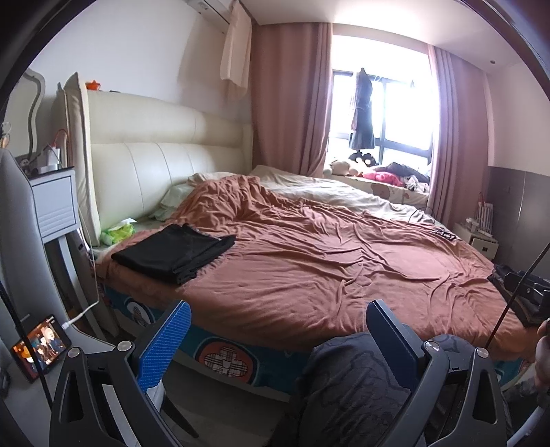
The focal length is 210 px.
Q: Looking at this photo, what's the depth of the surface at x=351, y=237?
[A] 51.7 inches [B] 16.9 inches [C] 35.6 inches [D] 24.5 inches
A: [C] 35.6 inches
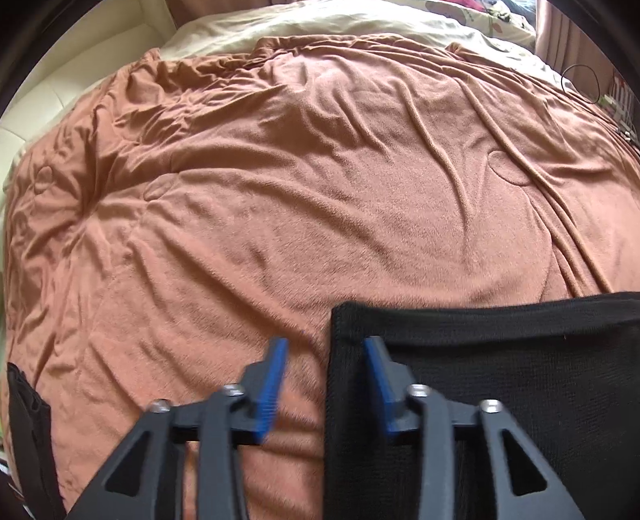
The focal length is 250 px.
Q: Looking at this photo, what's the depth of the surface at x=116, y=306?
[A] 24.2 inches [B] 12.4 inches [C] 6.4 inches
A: [C] 6.4 inches
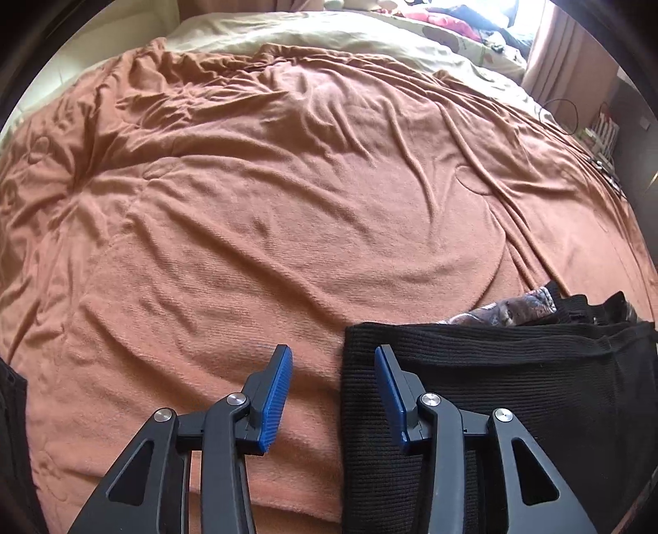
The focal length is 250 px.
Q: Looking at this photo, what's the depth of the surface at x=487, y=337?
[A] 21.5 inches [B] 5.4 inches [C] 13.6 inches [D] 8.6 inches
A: [B] 5.4 inches
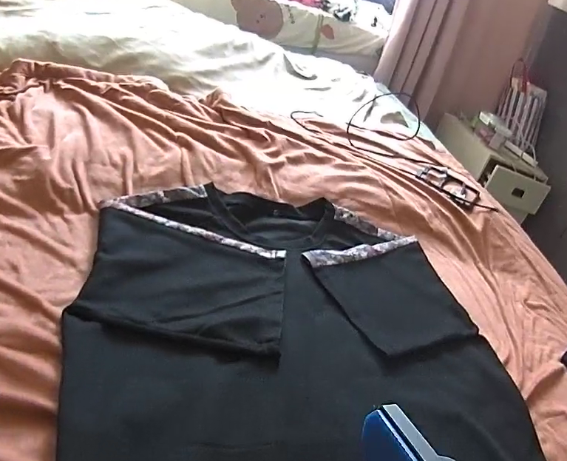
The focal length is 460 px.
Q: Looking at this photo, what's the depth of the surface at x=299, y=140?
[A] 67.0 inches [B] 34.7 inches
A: [B] 34.7 inches
